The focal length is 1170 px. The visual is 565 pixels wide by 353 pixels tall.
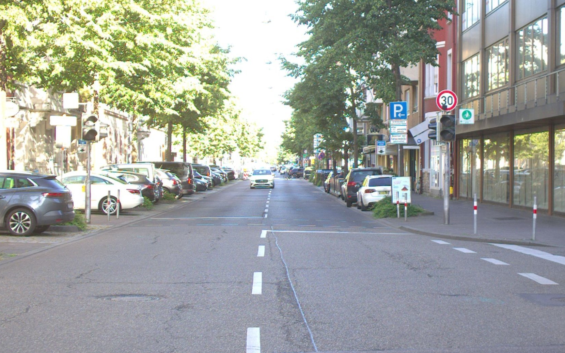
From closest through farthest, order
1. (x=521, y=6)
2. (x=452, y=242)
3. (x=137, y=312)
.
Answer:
(x=137, y=312)
(x=452, y=242)
(x=521, y=6)

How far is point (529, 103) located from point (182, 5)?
15356 mm

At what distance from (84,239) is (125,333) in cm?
1394

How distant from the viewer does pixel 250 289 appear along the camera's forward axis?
1437 centimetres

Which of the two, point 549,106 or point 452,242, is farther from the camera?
point 549,106

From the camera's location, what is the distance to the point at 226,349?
9.71m

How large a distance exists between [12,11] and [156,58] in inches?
622

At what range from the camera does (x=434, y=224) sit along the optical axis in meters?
31.4

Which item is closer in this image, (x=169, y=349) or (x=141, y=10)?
(x=169, y=349)

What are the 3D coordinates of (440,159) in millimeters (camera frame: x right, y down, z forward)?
(8439, -898, 62382)

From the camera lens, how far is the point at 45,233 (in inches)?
1022

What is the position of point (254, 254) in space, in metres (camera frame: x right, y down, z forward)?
(-0.47, 1.33, 19.92)

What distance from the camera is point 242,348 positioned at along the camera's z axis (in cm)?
975

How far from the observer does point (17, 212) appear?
26055 mm

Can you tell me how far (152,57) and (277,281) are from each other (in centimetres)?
2953

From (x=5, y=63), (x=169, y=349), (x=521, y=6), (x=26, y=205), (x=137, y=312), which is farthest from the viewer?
(x=521, y=6)

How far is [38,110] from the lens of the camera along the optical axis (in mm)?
52134

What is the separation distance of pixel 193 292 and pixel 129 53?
31.5m

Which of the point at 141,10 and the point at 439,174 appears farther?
the point at 439,174

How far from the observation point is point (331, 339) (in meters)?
10.4

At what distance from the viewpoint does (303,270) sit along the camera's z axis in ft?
56.0

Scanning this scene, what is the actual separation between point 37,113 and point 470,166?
19.8 metres

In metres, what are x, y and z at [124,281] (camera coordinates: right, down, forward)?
(-2.07, 1.36, 15.29)
